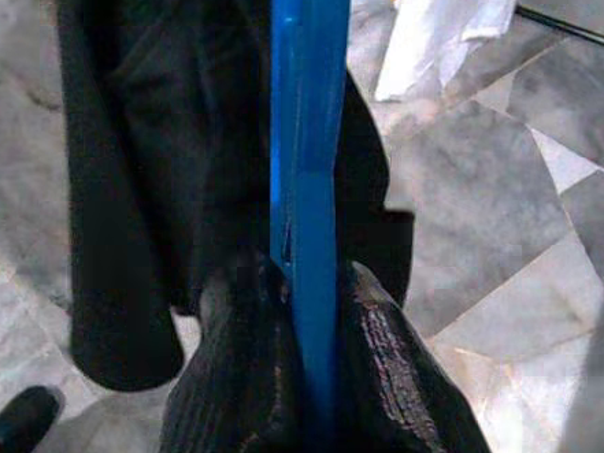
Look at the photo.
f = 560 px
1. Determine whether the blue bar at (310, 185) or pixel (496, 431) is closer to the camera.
The blue bar at (310, 185), by the look of it.
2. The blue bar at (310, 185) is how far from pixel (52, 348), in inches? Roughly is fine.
31 in or so.
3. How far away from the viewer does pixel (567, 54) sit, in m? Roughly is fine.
Depth: 1.11 m.
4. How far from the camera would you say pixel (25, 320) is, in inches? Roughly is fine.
It's about 30 in away.
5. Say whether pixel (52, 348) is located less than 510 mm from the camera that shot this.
No
